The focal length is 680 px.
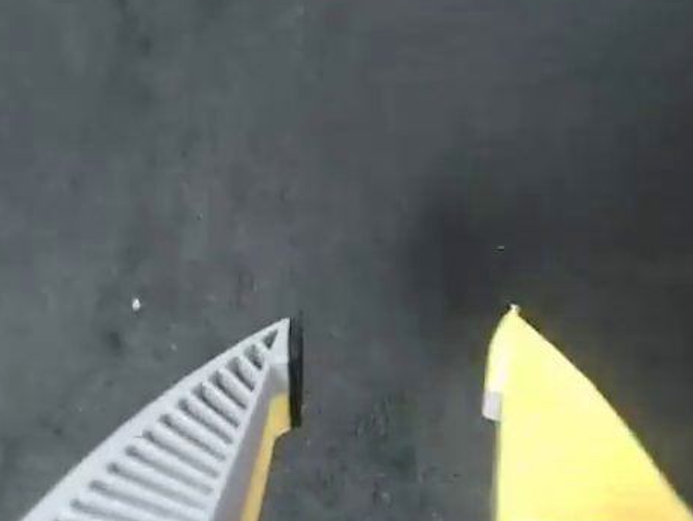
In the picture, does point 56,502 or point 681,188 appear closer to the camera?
point 56,502

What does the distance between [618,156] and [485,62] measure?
0.04 meters

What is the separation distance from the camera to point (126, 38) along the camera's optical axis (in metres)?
0.15

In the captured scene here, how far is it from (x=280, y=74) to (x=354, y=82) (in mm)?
17

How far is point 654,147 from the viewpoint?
0.485 feet

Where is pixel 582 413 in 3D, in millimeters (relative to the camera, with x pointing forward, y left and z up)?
(97, -32, -21)

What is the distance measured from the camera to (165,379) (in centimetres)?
16.5

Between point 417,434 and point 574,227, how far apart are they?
0.06 meters

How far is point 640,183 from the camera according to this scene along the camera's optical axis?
149mm

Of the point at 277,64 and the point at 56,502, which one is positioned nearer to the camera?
the point at 56,502

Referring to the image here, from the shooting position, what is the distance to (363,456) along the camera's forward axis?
0.534 ft

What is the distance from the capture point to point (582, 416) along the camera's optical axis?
0.316 feet

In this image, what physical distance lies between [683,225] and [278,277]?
0.292ft

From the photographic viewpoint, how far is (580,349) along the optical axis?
15.5 cm

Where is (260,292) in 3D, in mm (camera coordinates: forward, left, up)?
(159, 20, -7)

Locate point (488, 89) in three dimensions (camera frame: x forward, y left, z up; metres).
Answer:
(0.149, -0.031, 0.037)

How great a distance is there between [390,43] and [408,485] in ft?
0.33

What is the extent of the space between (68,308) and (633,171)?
133 mm

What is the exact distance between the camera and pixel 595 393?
100 millimetres

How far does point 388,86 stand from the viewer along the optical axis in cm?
15.0
